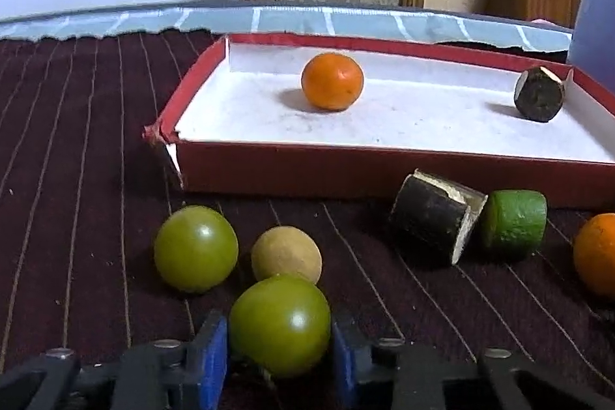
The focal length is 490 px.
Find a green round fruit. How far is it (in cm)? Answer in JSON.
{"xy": [280, 324], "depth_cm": 13.5}
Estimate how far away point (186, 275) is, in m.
0.182
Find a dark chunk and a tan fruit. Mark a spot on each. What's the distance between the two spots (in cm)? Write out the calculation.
Dark chunk: at (436, 217), depth ≈ 19.8 cm
Tan fruit: at (286, 256), depth ≈ 18.1 cm
Offset across the image ≈ 6.5 cm
Depth offset = 19.8 - 18.1 = 1.7 cm
Straight-line distance = √(offset across the image² + depth offset²) = √(6.5² + 1.7²) = 6.7 cm
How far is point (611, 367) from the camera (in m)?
0.154
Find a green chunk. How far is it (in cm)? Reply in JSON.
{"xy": [516, 223], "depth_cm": 19.8}
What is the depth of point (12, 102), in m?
0.359
